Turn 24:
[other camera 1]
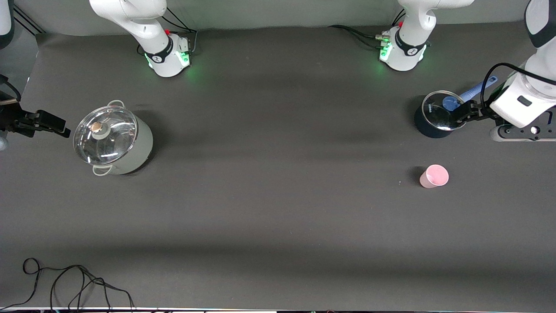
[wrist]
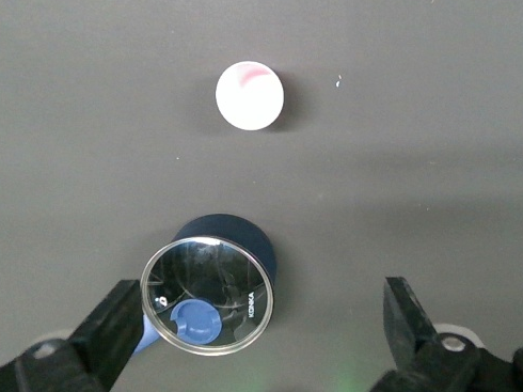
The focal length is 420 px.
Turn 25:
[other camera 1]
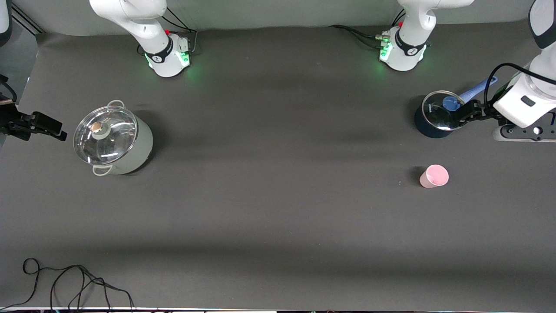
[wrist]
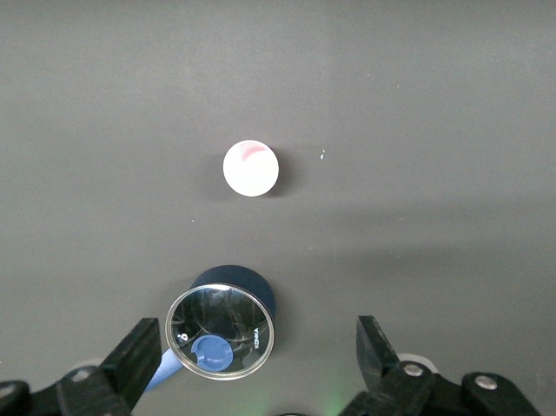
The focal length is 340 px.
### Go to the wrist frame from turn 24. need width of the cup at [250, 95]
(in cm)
Around 7.7 cm

